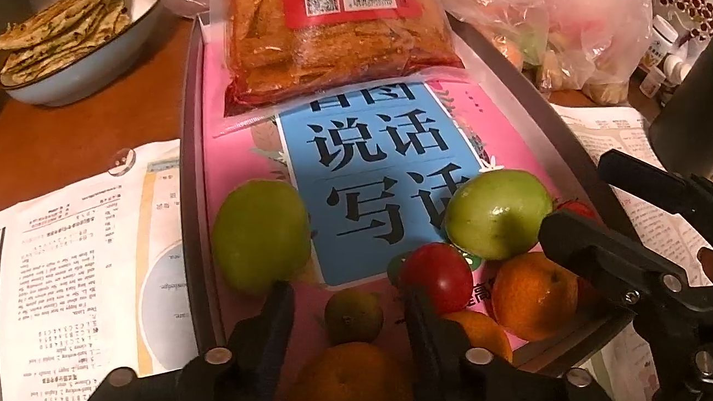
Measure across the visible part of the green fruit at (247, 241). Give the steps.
Physical size ≈ 4.1 cm
Edge pixels: (216, 261), (305, 208)
Apparent size = √((305 - 216)² + (261 - 208)²) = 104 px
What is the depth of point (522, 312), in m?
0.122
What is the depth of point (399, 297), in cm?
14.9
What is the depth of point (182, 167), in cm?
14.0
